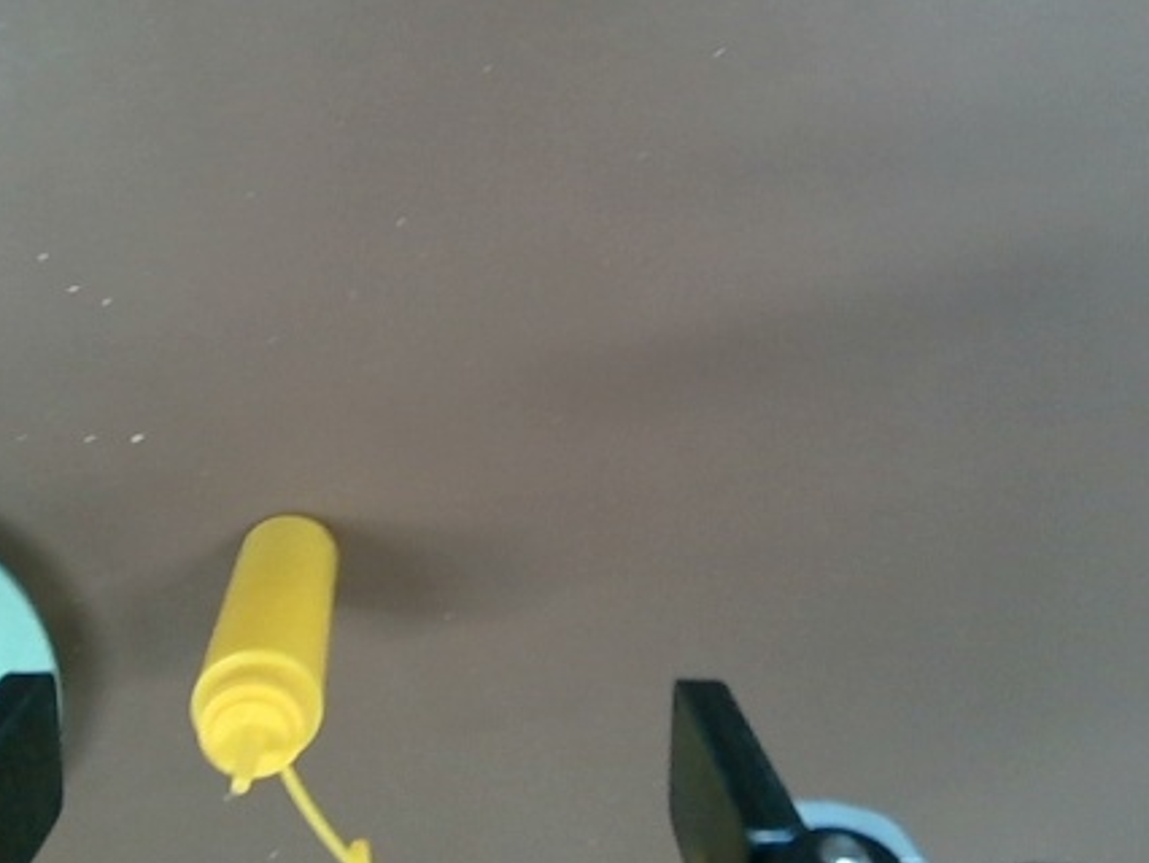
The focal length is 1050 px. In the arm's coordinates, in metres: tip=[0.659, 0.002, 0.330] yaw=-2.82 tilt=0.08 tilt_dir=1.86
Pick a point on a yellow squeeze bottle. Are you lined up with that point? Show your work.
Yellow squeeze bottle: at (260, 683)
Spot straight below the gripper: (415, 313)
Gap right in the picture ≈ -0.056 m
Gap up in the picture ≈ -0.110 m
Picture right, in the arm's axes = (cos(yaw), sin(yaw)) = (cos(-2.82), sin(-2.82)) = (-0.949, -0.316)
Picture up, in the arm's axes = (-sin(yaw), cos(yaw)) = (0.316, -0.949)
Move = gap right × picture right + gap up × picture up = -0.056 × (-0.949, -0.316) + (-0.110) × (0.316, -0.949) = (0.018, 0.122) m
Target = tip + move = (0.659, 0.002) + (0.018, 0.122) = (0.677, 0.124) m
Distance to move = √(0.018² + 0.122²) = 0.123 m
Lined up (within 0.02 m)? 0.123 ≥ 0.02, so no
